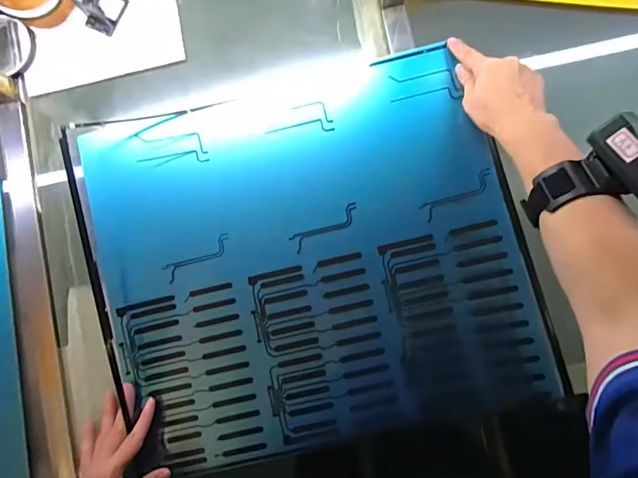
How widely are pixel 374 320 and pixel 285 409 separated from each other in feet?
0.49

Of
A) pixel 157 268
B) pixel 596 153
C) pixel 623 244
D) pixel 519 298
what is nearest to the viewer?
pixel 623 244

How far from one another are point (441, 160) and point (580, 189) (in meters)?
0.17

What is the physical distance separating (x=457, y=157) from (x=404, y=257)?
134 millimetres

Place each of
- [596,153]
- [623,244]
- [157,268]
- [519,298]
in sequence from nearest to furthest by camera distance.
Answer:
[623,244]
[596,153]
[519,298]
[157,268]

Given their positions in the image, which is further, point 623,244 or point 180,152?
point 180,152

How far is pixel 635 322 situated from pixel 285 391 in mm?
351

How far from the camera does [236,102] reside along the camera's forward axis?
0.50 m

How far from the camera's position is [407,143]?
18.84 inches

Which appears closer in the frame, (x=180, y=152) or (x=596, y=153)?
(x=596, y=153)

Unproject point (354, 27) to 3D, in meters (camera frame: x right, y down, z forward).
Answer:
(0.045, -0.271, 0.502)

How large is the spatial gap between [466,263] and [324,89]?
0.28 meters

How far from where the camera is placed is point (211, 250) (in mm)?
490

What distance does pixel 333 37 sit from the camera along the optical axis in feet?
1.66

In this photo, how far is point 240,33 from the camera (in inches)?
20.40

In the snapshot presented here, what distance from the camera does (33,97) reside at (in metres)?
0.52

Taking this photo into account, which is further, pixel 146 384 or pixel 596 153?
pixel 146 384

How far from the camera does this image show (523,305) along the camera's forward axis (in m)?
0.44

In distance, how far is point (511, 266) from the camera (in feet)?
1.47

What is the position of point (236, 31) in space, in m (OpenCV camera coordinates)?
(-0.109, -0.273, 0.518)

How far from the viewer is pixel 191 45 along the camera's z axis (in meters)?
0.52

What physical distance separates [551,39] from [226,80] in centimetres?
44.1

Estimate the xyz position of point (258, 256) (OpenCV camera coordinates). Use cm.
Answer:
(-7.4, 2.1, 48.5)
